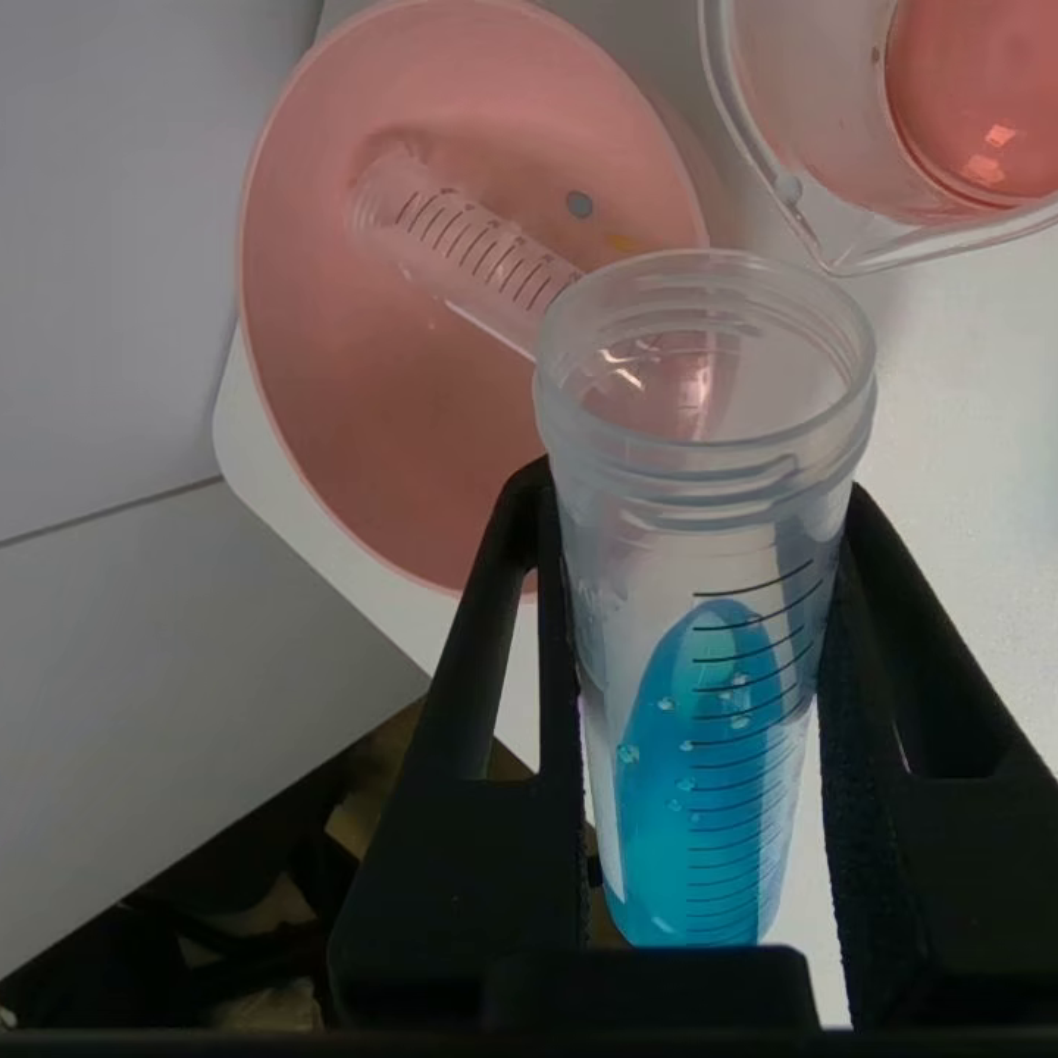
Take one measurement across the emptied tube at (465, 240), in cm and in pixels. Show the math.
Physical size ≈ 2.8 cm
Opposite edges: (429, 293), (487, 209)
Apparent size = √((487 - 429)² + (293 - 209)²) = 102 px
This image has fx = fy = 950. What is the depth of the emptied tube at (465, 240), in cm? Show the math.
Depth = focal length · physical size / apparent size = 950 · 2.8 / 102 = 26.1 cm
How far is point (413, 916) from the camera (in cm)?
6.8
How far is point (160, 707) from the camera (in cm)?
54.6
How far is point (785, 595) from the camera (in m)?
0.10
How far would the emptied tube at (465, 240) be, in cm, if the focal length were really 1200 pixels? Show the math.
Depth = focal length · physical size / apparent size = 1200 · 2.8 / 102 = 32.9 cm
